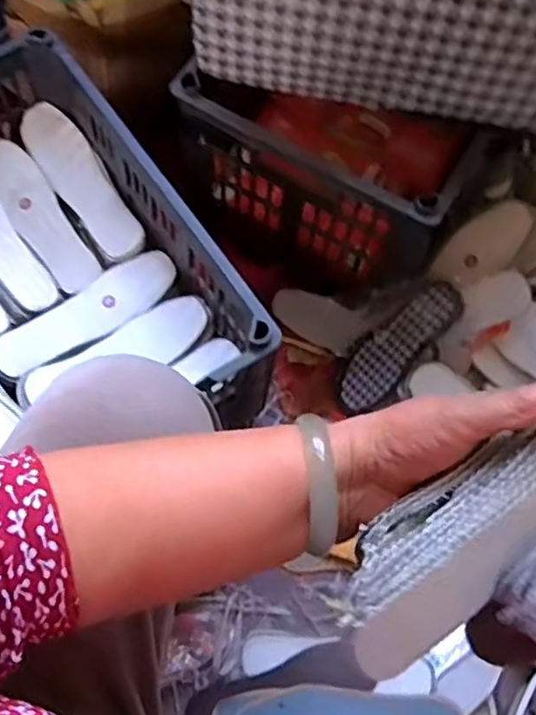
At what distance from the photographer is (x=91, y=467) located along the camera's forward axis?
0.300m

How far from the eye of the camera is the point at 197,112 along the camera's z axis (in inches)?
29.67

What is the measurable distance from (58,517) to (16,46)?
68.1 centimetres

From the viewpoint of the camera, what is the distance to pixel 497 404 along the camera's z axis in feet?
1.004

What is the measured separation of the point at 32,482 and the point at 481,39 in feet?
1.935

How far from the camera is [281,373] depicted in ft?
2.968

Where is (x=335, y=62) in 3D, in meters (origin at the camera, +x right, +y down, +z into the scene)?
(0.068, -0.304, 0.700)

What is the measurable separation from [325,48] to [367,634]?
594mm

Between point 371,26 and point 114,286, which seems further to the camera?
point 114,286

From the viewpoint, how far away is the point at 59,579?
278 millimetres

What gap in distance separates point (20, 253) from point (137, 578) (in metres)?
0.587

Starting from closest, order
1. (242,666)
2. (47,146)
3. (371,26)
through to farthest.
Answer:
(371,26)
(242,666)
(47,146)

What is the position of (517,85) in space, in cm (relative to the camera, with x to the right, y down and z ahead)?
(24.9, -27.1, 69.1)

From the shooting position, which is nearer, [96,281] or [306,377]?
[96,281]

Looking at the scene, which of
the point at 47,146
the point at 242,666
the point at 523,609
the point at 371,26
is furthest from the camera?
the point at 47,146

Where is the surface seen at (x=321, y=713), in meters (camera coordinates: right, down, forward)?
(0.062, 0.410, 0.708)

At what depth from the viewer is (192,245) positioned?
70.0 centimetres

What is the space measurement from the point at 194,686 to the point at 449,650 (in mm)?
314

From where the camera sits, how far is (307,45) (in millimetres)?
685

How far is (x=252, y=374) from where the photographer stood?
69.9 cm

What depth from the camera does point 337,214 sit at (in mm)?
811

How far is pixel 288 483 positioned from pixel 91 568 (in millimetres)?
101

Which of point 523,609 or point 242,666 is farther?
point 242,666
